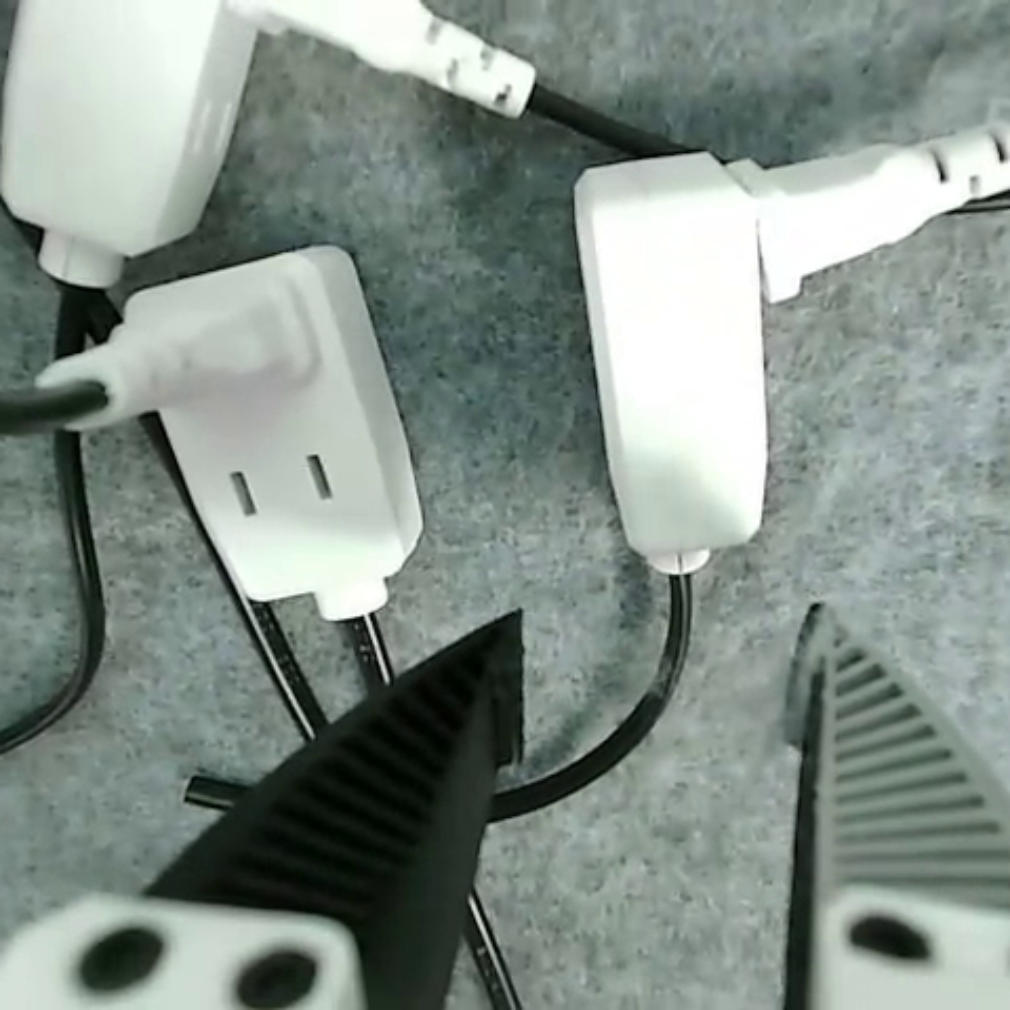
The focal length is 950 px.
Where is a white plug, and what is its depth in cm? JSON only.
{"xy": [255, 358], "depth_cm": 11.9}
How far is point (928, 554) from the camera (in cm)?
15.4
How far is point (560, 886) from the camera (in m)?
0.18
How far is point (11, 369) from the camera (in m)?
0.15
